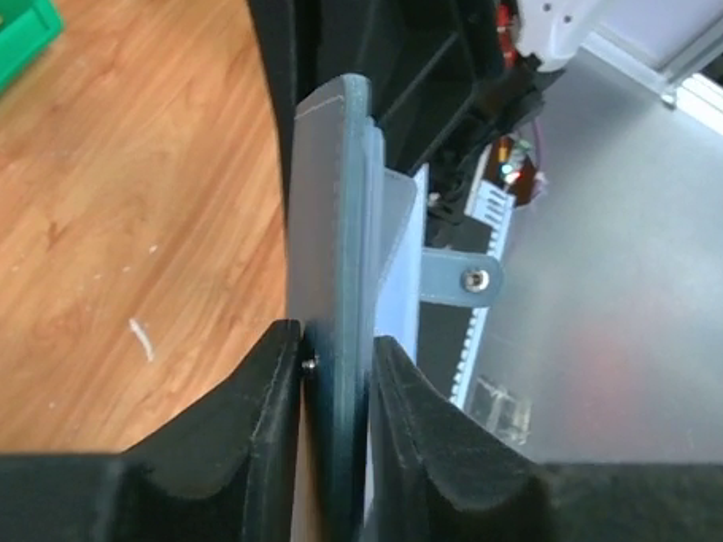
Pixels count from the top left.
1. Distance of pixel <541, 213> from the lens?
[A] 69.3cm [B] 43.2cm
A
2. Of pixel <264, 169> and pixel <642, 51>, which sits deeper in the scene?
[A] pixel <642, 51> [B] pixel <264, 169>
A
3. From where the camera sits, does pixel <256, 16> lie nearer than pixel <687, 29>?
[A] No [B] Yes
B
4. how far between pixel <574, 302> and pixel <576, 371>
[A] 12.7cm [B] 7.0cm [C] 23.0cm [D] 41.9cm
B
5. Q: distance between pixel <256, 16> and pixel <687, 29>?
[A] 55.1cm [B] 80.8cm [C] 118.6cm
B
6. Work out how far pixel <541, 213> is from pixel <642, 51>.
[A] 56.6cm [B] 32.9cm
B
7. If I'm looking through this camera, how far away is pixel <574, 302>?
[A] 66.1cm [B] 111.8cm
A
